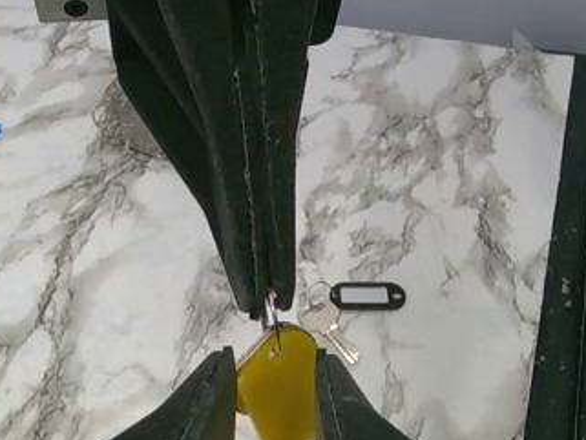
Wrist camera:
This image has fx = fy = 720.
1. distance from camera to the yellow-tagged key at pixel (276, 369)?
About 156 millimeters.
